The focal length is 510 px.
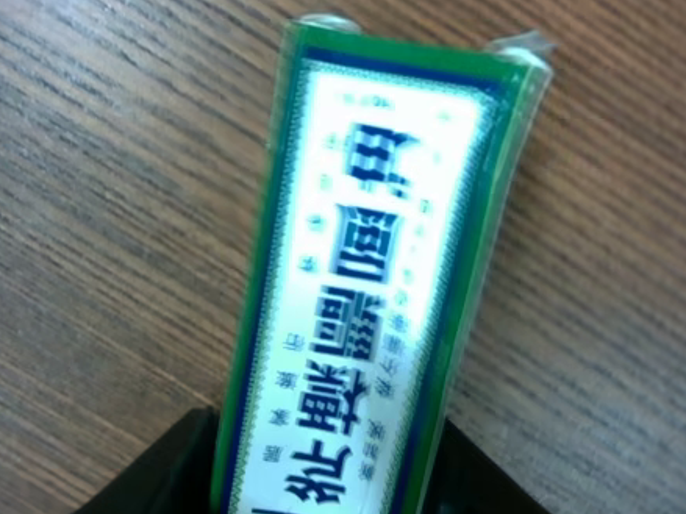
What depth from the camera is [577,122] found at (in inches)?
3.76

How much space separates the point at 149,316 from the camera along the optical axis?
0.095 meters

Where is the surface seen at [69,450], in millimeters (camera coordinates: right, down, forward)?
(-54, 38, 97)

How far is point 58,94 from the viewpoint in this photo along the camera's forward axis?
0.089m

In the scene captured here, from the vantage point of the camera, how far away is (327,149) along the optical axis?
0.068m

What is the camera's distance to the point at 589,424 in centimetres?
10.2

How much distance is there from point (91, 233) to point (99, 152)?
0.015 m

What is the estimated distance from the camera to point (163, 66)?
0.295 ft

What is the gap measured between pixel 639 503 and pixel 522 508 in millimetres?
60

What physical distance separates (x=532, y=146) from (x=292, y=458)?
69mm

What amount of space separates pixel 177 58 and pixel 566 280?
0.274 ft

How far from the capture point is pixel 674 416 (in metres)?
0.103

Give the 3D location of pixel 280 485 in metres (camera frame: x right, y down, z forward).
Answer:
(-0.010, 0.034, 0.077)

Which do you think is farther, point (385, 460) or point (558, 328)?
point (558, 328)

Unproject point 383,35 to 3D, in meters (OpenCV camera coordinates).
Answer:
(0.007, -0.040, 0.092)

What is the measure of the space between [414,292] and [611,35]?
0.064 m

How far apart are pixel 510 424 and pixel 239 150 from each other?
74 millimetres

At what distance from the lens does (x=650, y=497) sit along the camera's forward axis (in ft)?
0.342

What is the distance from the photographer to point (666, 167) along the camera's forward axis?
9.7cm

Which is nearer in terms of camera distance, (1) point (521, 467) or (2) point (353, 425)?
(2) point (353, 425)

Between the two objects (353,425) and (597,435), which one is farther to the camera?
(597,435)
